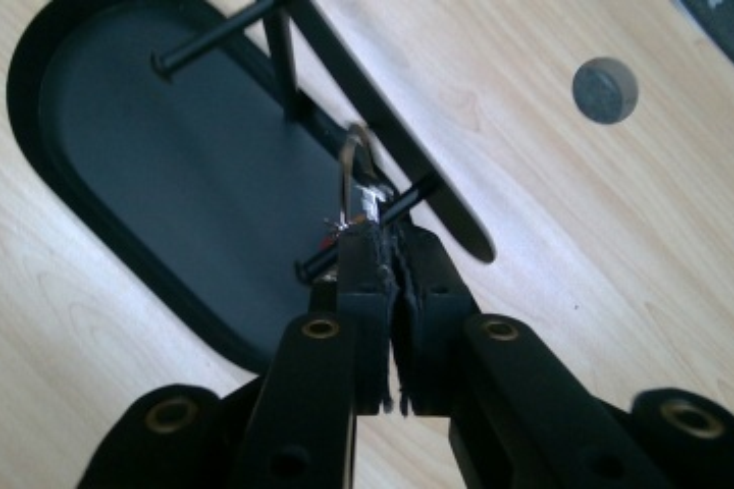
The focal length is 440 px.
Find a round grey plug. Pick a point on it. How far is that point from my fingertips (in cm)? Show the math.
Where the fingertips would meet: pixel (383, 270), depth ≈ 11.2 cm
Round grey plug: pixel (602, 86), depth ≈ 32.2 cm
Forward = object depth - fingertip depth = 32.2 - 11.2 = 21.0 cm
Right of the fingertips ≈ 17.7 cm
Down from the fingertips ≈ -12.2 cm
Straight-line distance = √(forward² + right² + down²) = √(21.0² + 17.7² + (-12.2)²) = 30.1 cm
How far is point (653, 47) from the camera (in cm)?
32.2
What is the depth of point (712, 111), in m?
0.322
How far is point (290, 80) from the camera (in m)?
0.245
